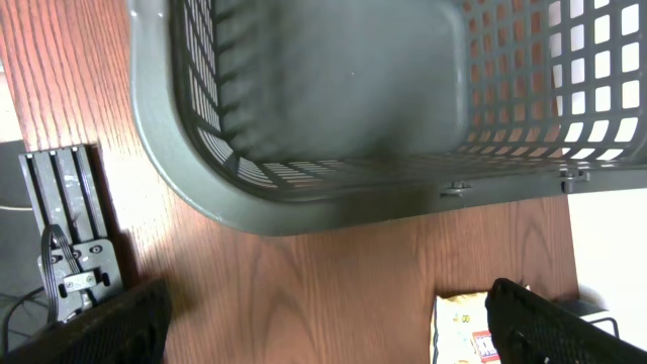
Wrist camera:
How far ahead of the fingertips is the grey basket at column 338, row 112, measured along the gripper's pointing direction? 35.8 centimeters
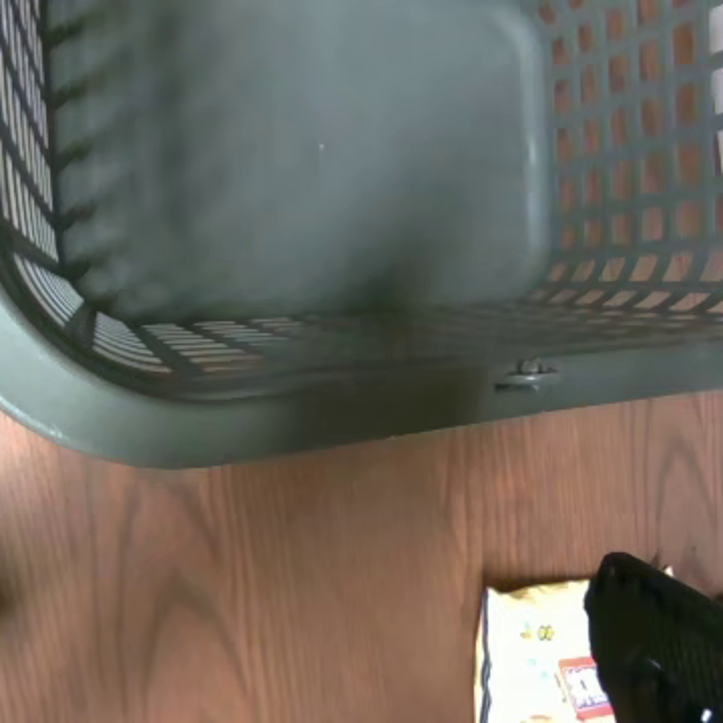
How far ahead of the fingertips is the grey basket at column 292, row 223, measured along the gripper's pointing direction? 35.8 centimeters
